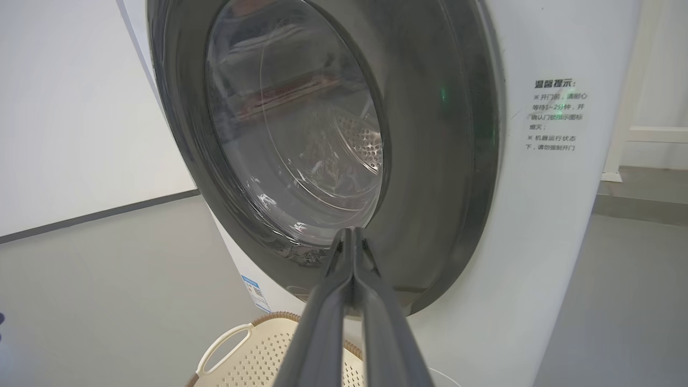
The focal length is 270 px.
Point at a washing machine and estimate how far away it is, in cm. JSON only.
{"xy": [398, 117], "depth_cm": 18.6}
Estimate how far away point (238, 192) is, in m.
0.408
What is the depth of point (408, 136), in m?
0.187
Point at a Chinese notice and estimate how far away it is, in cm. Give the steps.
Position in the image: (557, 110)
Endpoints: (552, 153), (560, 78)
Span in the image = sqrt((560 - 552)^2 + (153 - 78)^2) = 75 px
Real span ≈ 4.5 cm
Distance = focal length * real span / span in the image = 270 * 4.5 / 75 = 16.2 cm
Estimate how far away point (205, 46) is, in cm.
30.3
